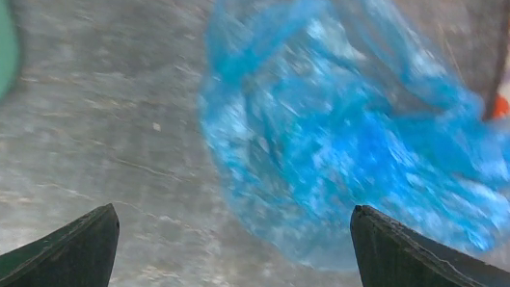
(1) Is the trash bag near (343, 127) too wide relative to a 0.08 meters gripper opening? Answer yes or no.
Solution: Yes
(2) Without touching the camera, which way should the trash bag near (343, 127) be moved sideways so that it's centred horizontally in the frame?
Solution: Left
